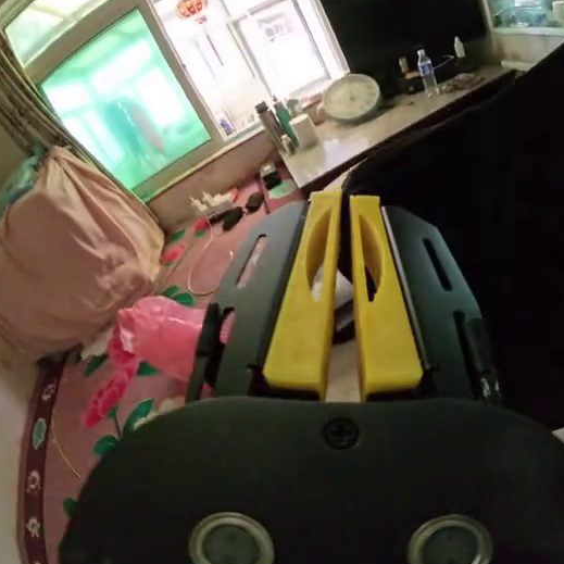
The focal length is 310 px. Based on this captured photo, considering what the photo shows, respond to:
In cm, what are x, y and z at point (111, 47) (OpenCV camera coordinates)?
(-110.1, -125.4, 132.5)

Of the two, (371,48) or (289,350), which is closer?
(289,350)

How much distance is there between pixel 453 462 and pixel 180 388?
1.15 metres

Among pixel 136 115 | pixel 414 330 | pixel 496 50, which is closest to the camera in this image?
pixel 414 330

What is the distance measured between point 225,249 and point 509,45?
1860 mm

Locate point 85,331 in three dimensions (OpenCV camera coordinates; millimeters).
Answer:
(-1075, 326, 1548)

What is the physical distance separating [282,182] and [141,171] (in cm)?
98.7

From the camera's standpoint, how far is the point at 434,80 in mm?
1210

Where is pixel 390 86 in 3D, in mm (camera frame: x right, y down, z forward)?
(601, -1107, 1426)

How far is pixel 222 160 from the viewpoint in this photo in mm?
1780

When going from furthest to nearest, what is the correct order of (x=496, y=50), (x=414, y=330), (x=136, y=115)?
(x=136, y=115) > (x=496, y=50) > (x=414, y=330)

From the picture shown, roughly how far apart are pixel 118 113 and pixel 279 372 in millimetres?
2096

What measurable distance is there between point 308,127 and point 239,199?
1.870ft

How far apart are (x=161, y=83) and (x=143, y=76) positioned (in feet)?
0.39

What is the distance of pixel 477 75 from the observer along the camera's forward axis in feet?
3.69

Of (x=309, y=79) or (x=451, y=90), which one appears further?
(x=309, y=79)

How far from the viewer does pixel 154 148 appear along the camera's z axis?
1.78 metres

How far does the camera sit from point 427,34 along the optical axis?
3.736 ft

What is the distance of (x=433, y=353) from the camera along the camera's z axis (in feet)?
0.22

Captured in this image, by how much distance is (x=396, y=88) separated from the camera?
4.665 ft

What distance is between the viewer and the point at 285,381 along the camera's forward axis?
69mm

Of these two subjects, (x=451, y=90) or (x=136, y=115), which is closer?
(x=451, y=90)

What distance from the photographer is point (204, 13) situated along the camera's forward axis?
4.258 ft
